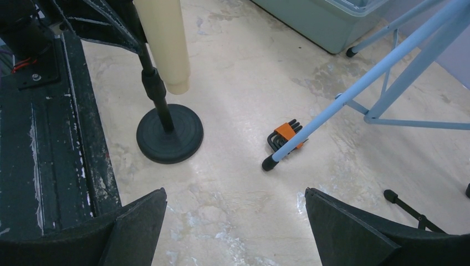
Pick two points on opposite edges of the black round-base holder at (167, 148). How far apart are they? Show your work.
Physical size ≈ 10.8 cm
Edges: (138, 143), (202, 125)
Size in the image = sqrt((202 - 138)^2 + (143 - 125)^2) = 66 px
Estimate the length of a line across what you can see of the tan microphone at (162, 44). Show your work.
Physical size ≈ 3.3 cm
Edges: (150, 49), (184, 37)
Size in the image = sqrt((184 - 150)^2 + (49 - 37)^2) = 36 px
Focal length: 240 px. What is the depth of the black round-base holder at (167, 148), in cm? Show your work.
Depth = focal length * physical size / size in the image = 240 * 10.8 / 66 = 39.3 cm
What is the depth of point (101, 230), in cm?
7.7
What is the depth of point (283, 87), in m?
0.479
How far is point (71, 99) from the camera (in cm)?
43.8
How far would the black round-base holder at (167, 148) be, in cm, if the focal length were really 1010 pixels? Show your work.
Depth = focal length * physical size / size in the image = 1010 * 10.8 / 66 = 165.3 cm
